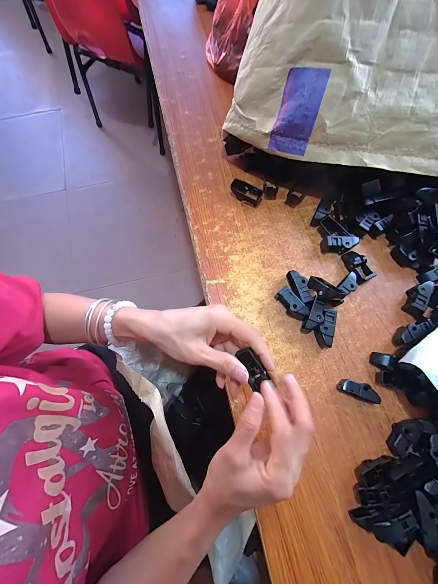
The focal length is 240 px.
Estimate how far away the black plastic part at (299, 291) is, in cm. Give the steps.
Edges: (287, 273), (313, 299)
Physical size ≈ 5.2 cm
Apparent size = √((313 − 287)² + (299 − 273)²) = 37 px
Depth = focal length × physical size / apparent size = 240 × 5.2 / 37 = 33.7 cm
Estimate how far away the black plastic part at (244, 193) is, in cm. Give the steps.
Edges: (230, 185), (261, 200)
Physical size ≈ 5.5 cm
Apparent size = √((261 − 230)² + (200 − 185)²) = 34 px
Depth = focal length × physical size / apparent size = 240 × 5.5 / 34 = 38.8 cm
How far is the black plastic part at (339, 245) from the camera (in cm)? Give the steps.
Edges: (320, 243), (358, 244)
Physical size ≈ 5.7 cm
Apparent size = √((358 − 320)² + (244 − 243)²) = 38 px
Depth = focal length × physical size / apparent size = 240 × 5.7 / 38 = 36.0 cm
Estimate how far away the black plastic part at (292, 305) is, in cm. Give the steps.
Edges: (279, 290), (305, 319)
Physical size ≈ 5.3 cm
Apparent size = √((305 − 279)² + (319 − 290)²) = 39 px
Depth = focal length × physical size / apparent size = 240 × 5.3 / 39 = 32.6 cm
